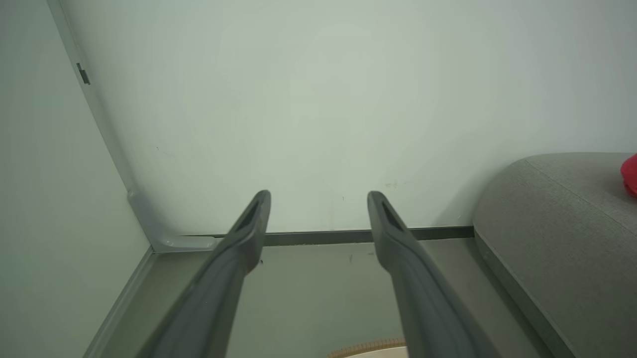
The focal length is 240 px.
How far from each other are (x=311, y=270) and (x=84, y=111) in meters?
0.588

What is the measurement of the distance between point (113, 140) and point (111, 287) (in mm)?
297

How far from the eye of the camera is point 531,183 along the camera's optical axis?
0.497m

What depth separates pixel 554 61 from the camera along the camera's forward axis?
489 millimetres

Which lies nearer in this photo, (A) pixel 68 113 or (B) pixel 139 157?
(A) pixel 68 113

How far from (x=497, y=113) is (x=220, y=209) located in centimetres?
71.2

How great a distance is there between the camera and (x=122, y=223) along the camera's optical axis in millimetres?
508

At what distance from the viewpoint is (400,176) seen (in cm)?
62.4

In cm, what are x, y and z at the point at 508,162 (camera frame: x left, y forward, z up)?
(-49.7, 62.3, 3.0)

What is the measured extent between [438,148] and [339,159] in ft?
0.796

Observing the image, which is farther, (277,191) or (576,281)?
(277,191)

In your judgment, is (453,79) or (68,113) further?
(453,79)

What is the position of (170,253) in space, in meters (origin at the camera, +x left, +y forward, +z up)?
(0.406, 0.661, -0.221)

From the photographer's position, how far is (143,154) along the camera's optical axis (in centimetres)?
53.3

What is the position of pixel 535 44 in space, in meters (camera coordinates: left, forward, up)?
(-0.440, 0.469, 0.265)

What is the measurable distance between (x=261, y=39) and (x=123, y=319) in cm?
65.7

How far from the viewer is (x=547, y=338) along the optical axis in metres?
0.447

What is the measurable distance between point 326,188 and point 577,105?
63.4 centimetres

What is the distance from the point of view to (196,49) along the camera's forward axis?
43.4 cm

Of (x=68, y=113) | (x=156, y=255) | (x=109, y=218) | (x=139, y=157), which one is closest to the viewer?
(x=68, y=113)

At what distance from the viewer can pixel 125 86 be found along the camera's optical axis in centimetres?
45.4

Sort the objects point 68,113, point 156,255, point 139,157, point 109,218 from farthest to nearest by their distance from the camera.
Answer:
point 156,255, point 139,157, point 109,218, point 68,113

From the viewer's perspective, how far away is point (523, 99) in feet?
1.746
